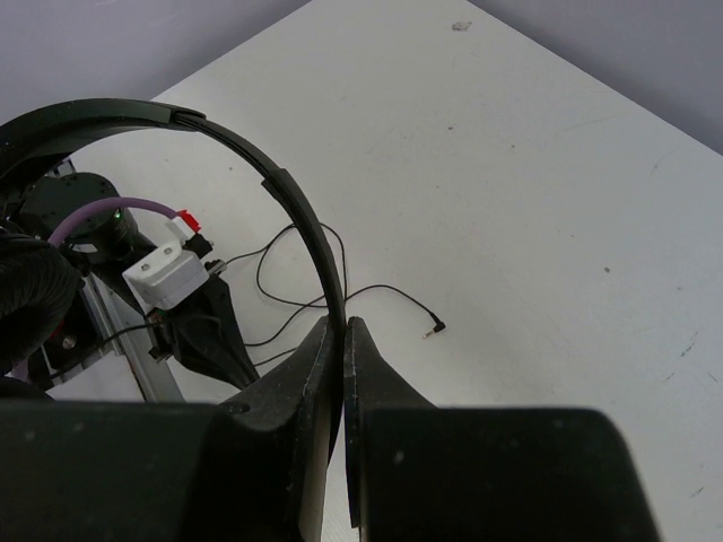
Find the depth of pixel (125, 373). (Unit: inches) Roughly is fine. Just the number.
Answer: 22
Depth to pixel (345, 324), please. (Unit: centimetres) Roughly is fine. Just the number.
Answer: 13
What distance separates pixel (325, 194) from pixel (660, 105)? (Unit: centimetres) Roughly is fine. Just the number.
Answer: 46
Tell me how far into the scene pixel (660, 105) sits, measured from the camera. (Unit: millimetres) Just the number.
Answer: 579
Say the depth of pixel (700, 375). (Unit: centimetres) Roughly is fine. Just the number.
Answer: 44
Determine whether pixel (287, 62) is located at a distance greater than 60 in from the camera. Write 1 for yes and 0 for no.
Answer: 0
